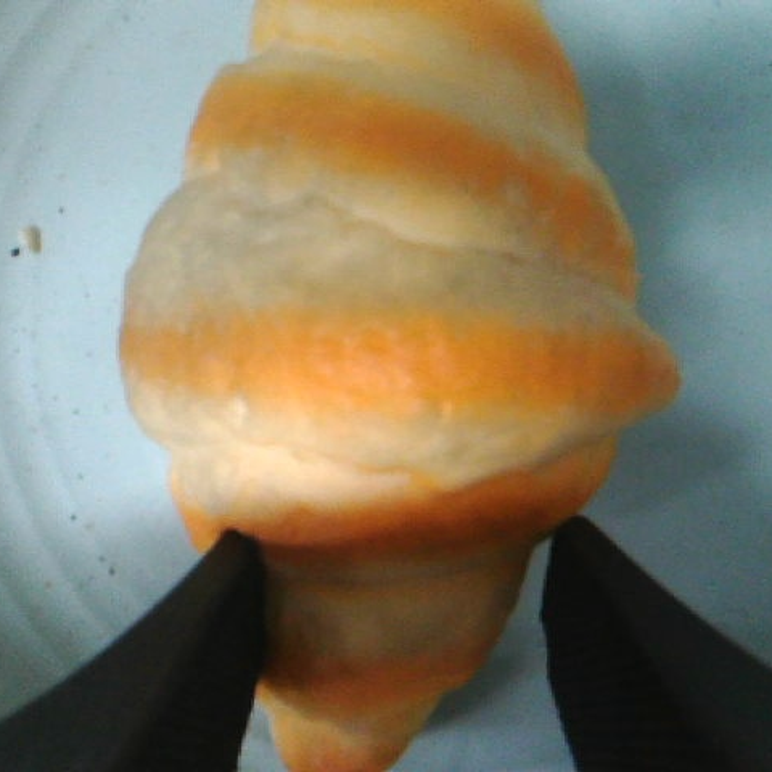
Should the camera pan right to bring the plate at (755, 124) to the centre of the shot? yes
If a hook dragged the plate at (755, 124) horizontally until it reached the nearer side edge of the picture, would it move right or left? right
